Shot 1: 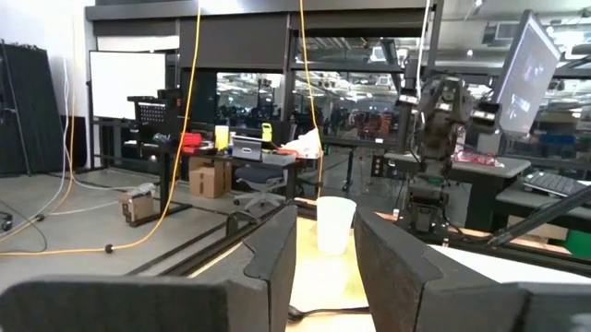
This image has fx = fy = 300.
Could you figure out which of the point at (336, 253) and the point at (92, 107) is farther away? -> The point at (92, 107).
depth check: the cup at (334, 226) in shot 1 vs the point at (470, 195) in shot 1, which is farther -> The point at (470, 195) in shot 1.
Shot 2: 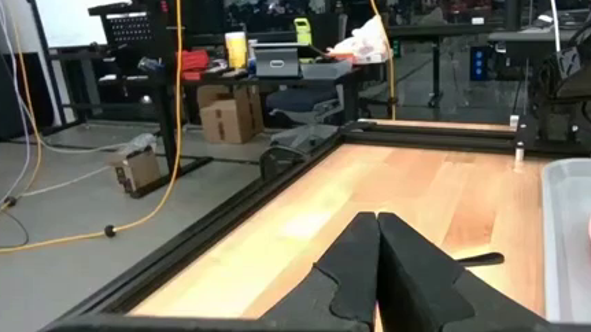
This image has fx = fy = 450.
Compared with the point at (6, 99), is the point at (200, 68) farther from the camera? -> No.
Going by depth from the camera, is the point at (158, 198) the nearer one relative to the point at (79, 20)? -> Yes.
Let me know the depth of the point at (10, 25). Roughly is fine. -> 431 cm.
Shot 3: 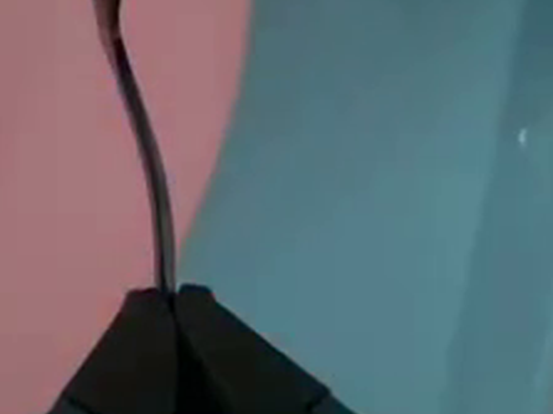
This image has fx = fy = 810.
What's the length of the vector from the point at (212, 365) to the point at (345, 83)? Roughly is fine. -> 14 cm.
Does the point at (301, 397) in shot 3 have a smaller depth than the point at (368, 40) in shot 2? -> Yes.
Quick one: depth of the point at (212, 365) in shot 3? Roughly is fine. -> 8 cm.
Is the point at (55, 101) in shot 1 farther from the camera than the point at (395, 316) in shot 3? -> Yes.
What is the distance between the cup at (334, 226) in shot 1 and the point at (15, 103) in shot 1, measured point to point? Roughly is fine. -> 482 cm.
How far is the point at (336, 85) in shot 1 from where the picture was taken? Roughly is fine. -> 370 cm.
